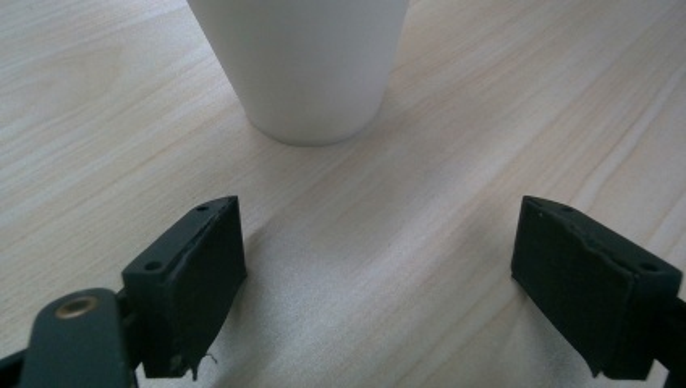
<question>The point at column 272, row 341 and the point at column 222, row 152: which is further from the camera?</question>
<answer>Looks like the point at column 222, row 152.</answer>
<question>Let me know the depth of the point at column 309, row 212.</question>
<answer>4.4 inches, roughly.</answer>
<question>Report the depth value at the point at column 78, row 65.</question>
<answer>Around 5.9 inches.</answer>
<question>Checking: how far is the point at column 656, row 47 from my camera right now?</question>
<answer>5.8 inches.</answer>
